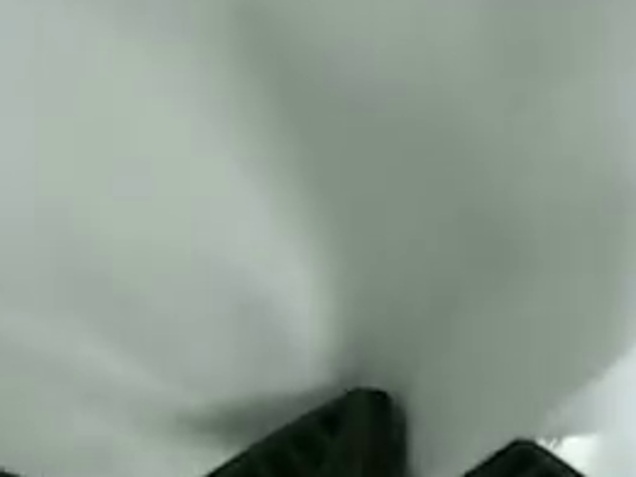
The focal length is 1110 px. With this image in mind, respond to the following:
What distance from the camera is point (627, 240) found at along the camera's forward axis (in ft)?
0.396

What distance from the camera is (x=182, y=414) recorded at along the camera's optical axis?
133 millimetres

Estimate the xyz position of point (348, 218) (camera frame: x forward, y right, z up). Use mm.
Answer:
(123, 3, 2)

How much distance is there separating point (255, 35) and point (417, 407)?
0.156 ft

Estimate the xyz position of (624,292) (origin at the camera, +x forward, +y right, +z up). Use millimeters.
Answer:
(123, 35, -6)

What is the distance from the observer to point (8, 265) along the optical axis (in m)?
0.126

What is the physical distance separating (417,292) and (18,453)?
51 mm

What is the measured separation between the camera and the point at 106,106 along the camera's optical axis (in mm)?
120

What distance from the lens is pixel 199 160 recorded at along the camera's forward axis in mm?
122

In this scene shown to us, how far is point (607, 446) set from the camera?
0.129m

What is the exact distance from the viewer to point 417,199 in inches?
4.80

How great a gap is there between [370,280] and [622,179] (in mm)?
30

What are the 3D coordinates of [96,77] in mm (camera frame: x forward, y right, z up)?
(119, -23, 17)

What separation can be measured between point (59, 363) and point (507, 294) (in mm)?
52

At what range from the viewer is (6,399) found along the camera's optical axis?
5.17 inches

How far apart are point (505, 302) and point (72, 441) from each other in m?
0.053

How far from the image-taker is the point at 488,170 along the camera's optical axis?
4.71 inches

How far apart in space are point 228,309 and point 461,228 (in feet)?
0.092
